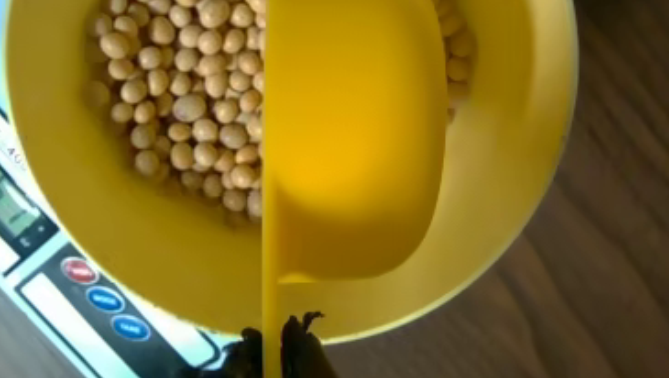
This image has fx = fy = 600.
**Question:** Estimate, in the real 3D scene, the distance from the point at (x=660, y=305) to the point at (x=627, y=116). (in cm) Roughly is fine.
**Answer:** 7 centimeters

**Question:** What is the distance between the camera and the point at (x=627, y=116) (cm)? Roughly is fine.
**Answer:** 20 centimeters

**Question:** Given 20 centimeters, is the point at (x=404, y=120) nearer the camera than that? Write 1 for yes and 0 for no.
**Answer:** 1

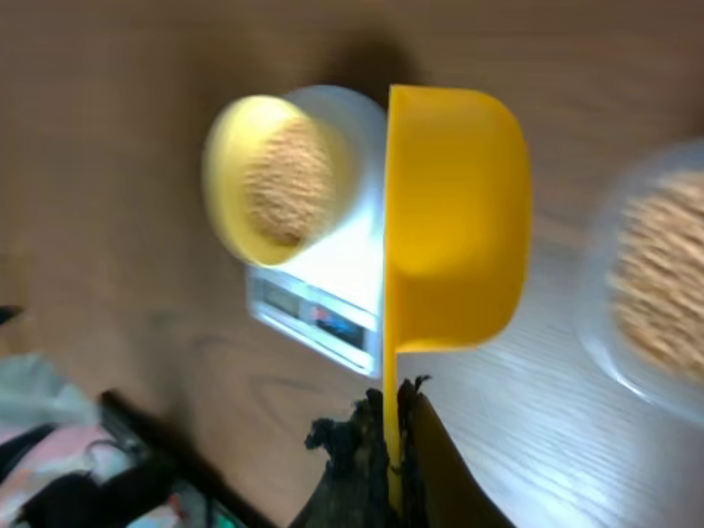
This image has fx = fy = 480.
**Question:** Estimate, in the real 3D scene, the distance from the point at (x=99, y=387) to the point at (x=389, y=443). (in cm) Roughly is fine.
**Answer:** 85 centimeters

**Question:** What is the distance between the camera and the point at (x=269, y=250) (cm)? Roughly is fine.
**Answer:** 36 centimeters

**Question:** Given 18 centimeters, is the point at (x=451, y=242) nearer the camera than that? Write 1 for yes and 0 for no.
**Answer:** 1

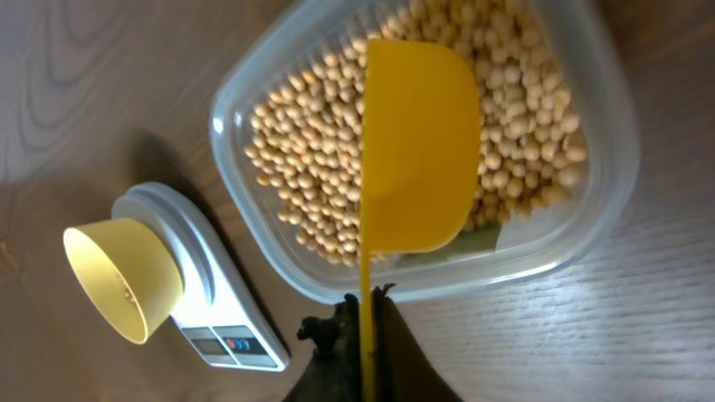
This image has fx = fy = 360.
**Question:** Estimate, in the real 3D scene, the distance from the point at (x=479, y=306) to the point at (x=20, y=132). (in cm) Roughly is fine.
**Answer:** 65 centimeters

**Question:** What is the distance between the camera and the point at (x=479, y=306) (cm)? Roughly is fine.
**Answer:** 22 centimeters

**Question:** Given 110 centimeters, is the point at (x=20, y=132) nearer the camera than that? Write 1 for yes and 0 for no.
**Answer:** 1

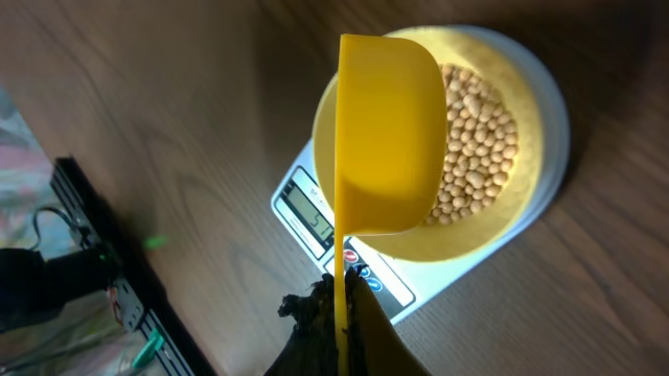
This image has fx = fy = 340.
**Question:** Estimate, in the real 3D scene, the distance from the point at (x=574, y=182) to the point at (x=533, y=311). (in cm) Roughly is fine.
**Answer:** 9 centimeters

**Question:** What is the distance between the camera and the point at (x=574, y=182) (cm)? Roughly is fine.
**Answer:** 21 centimeters

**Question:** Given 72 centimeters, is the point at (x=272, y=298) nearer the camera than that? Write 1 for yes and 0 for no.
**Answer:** 1

